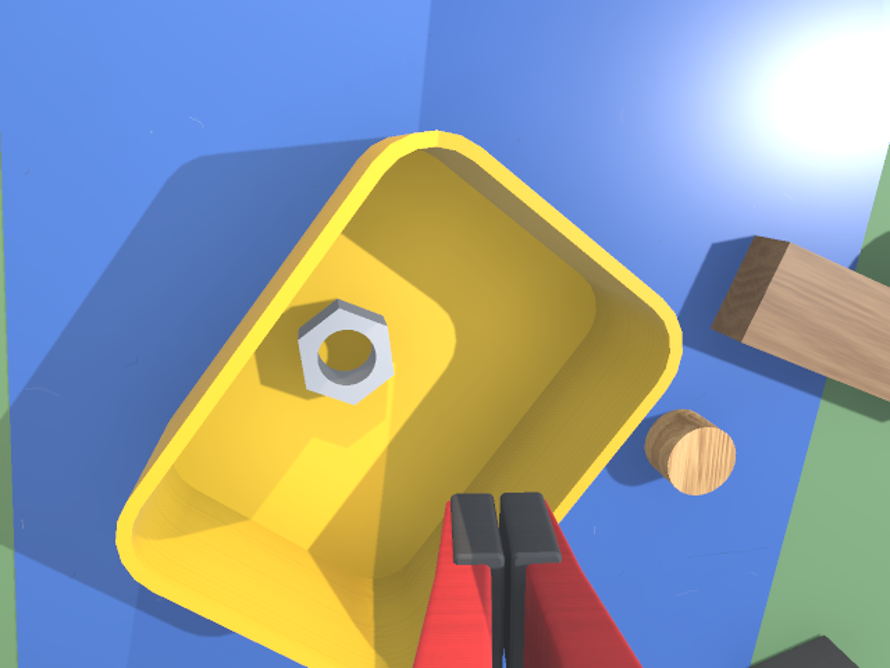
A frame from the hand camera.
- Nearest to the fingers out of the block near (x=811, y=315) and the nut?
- The nut.
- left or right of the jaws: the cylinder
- Right.
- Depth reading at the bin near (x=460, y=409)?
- 278 mm.
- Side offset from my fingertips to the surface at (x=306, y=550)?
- 63 mm left.
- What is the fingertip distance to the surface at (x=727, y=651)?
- 288 mm.
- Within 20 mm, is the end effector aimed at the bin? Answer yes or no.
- No.
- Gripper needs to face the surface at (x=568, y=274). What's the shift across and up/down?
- 43 mm right, 18 mm up.
